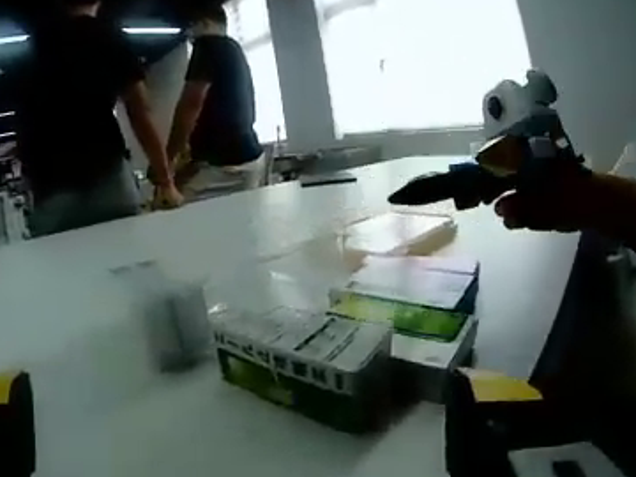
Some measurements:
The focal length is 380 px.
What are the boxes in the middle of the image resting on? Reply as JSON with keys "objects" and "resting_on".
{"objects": "boxes", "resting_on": "white table"}

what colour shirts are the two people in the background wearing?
Both of them are wearing black or very dark shirts.

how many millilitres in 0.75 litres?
0.75 litres is 750 millilitres.

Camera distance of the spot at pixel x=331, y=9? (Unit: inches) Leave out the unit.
112.2

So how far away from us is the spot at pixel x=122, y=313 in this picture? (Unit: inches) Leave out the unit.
16.0

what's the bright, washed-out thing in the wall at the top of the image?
A window.

